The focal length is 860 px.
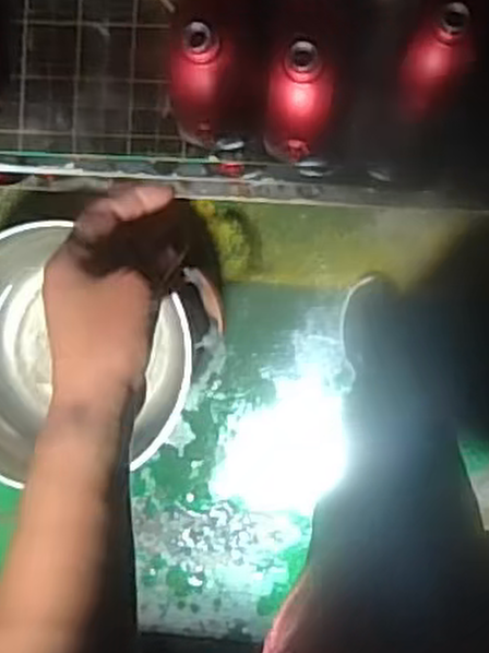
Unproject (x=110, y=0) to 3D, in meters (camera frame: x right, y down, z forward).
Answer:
(-0.125, -0.306, 0.791)

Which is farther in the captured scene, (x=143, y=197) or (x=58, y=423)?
(x=143, y=197)

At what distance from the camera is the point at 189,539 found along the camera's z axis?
1289 millimetres

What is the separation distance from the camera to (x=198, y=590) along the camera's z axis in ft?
4.215

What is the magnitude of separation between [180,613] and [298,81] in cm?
89.2

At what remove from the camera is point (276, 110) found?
66.3cm

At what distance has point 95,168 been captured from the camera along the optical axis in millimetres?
987

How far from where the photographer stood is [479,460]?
1.219m

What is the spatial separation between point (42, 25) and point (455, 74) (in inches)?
15.96

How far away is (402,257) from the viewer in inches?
47.48

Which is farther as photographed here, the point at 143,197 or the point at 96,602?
the point at 143,197

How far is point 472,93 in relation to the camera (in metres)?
0.832

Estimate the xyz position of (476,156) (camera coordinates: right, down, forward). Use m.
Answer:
(0.246, -0.180, 0.876)

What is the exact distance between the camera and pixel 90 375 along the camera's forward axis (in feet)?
1.417

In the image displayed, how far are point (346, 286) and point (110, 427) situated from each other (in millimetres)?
838

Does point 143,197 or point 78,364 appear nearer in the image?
point 78,364

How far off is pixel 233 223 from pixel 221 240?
0.031 m

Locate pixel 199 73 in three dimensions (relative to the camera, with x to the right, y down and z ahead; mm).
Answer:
(-35, -197, 657)

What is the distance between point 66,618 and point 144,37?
1.814 ft

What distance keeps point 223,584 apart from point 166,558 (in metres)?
0.091

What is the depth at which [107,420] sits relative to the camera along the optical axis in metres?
0.429
